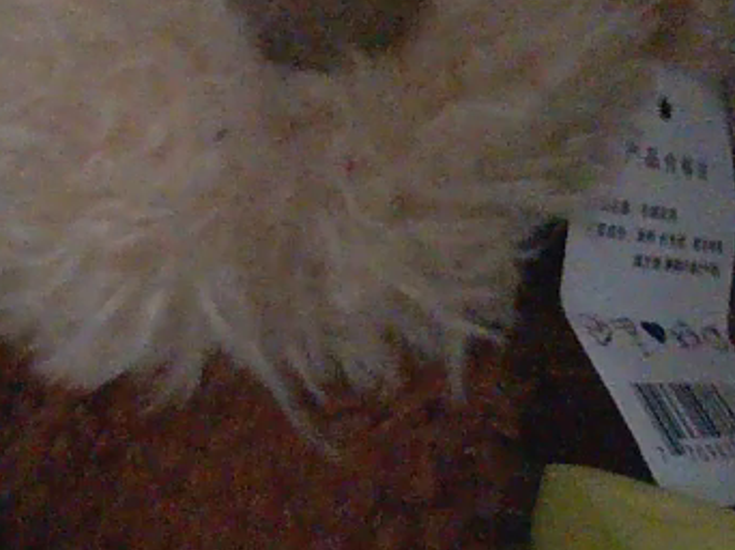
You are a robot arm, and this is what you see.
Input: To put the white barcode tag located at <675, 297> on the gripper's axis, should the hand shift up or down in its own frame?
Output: You'd move up.
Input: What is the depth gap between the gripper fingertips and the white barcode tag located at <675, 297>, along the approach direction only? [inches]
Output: 0.3 in in the pointing direction.
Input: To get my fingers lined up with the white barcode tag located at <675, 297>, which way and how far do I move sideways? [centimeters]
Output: My estimate is 4.5 cm right.
